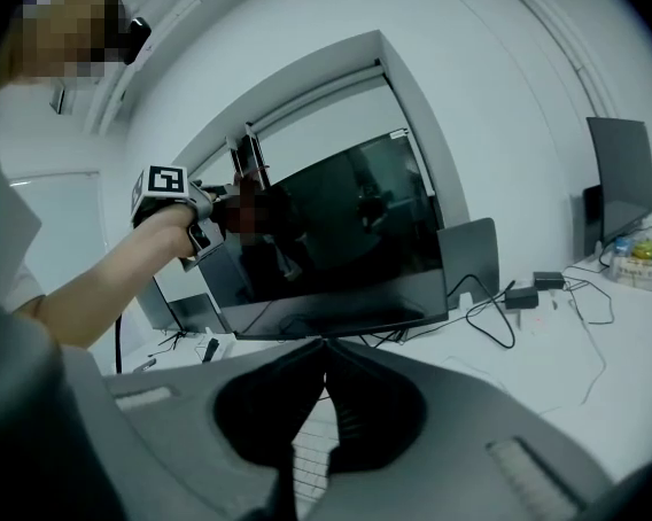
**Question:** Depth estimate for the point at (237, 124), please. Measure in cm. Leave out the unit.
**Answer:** 67.5

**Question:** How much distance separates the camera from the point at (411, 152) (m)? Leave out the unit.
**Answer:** 0.229

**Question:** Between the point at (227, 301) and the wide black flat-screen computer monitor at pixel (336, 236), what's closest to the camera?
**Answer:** wide black flat-screen computer monitor at pixel (336, 236)

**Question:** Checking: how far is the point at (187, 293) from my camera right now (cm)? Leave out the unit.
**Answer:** 116.4

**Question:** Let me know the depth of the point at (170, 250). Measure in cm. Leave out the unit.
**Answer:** 18.4

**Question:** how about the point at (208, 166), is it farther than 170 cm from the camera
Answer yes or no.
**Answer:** no

